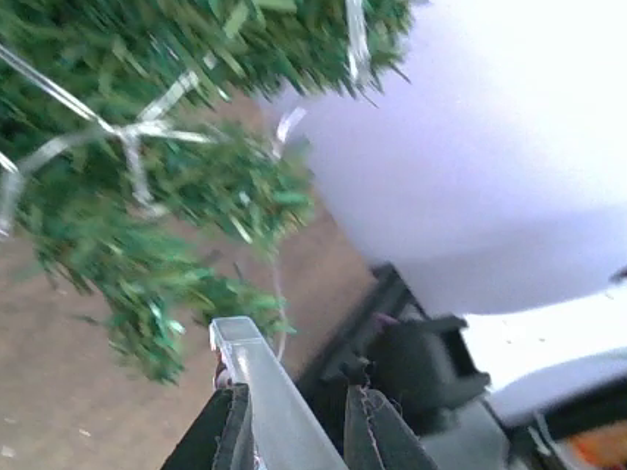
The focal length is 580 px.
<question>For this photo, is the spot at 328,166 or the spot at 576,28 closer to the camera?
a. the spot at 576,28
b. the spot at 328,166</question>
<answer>a. the spot at 576,28</answer>
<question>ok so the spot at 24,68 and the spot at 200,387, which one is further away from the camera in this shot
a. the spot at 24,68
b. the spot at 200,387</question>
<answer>b. the spot at 200,387</answer>
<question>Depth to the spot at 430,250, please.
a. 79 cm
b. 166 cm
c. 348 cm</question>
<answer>a. 79 cm</answer>
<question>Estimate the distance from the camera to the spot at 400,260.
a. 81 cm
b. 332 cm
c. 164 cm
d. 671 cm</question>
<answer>a. 81 cm</answer>
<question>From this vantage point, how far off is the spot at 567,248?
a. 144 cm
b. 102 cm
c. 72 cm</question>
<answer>c. 72 cm</answer>
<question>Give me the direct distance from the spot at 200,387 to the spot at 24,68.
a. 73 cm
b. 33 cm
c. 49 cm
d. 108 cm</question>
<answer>b. 33 cm</answer>
